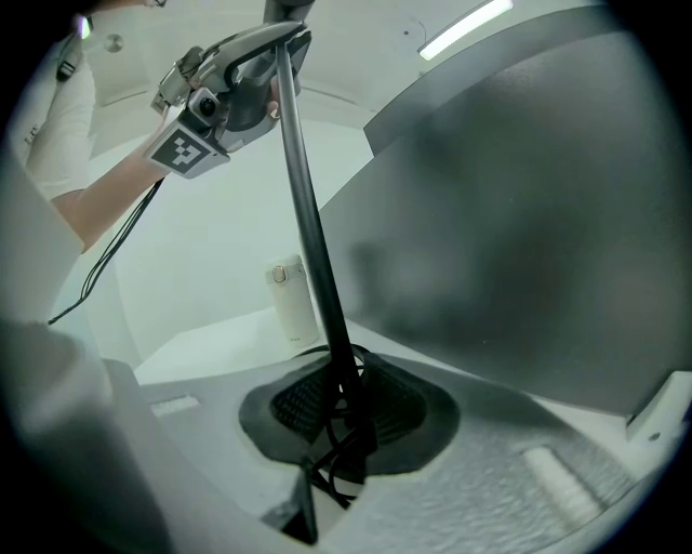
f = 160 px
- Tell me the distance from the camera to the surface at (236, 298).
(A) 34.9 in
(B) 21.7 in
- A
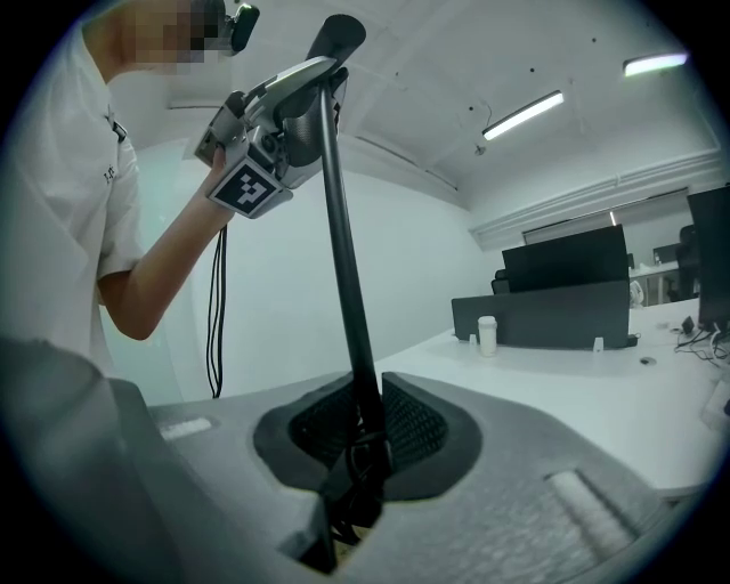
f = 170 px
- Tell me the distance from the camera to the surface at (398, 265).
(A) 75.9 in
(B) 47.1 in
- A
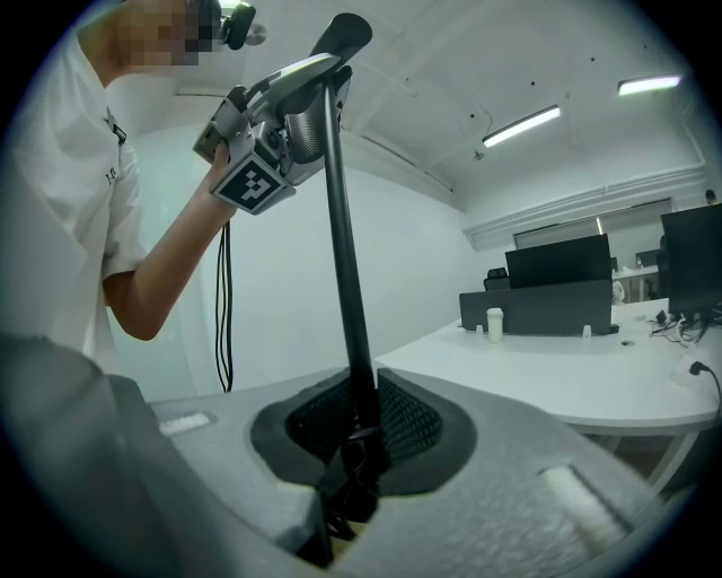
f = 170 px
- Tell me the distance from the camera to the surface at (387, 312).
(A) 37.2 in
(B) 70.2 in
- B
